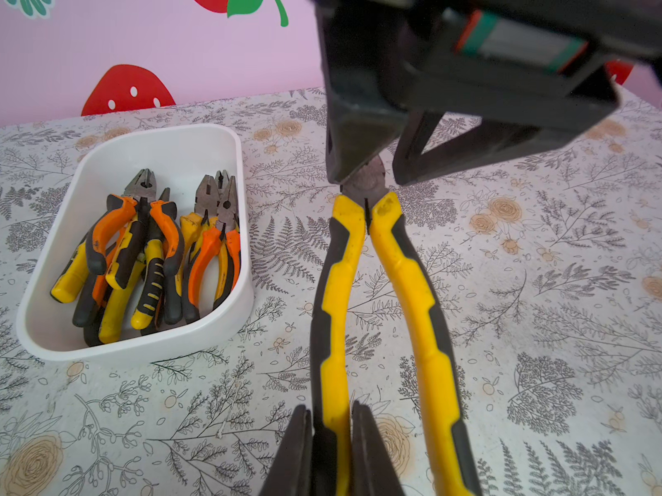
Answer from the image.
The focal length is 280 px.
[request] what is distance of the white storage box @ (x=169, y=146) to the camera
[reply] 13.3in
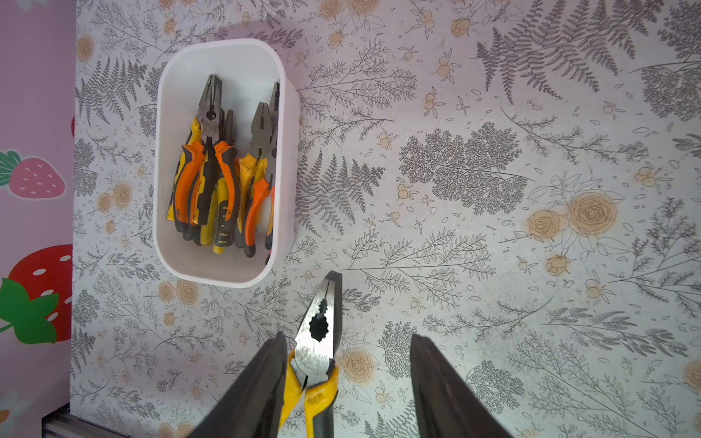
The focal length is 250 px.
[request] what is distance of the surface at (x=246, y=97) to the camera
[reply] 12.9in
